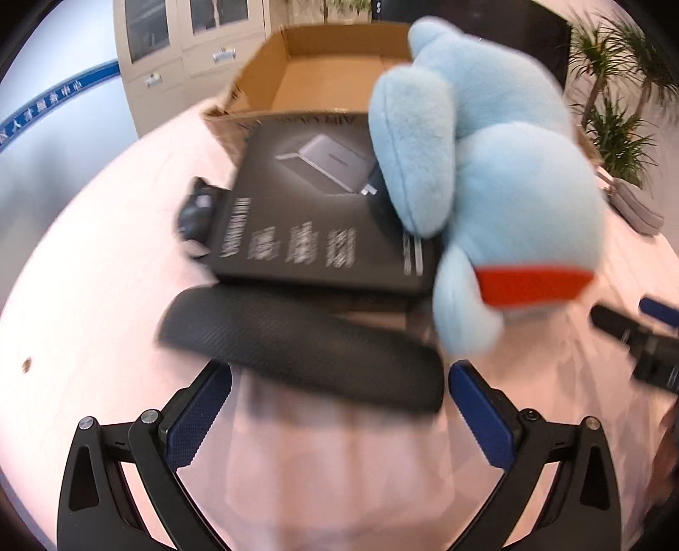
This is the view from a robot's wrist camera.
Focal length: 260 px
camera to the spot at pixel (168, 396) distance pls About 12.5 cm.
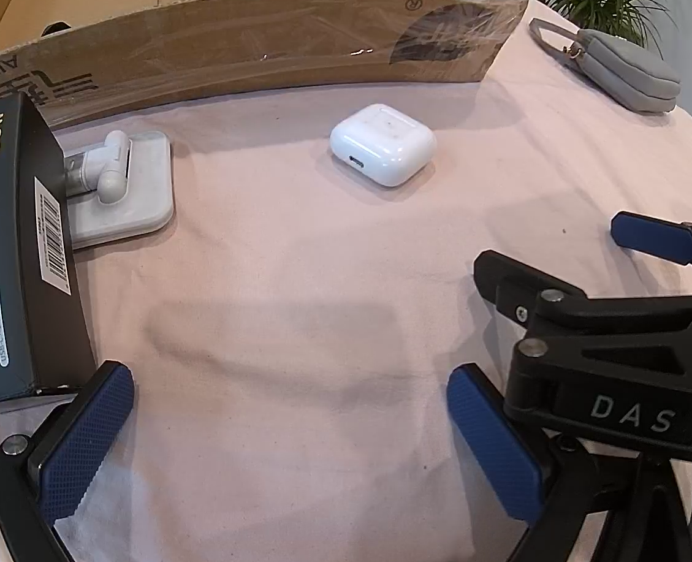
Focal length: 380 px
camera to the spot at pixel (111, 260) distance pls About 13.9 cm.
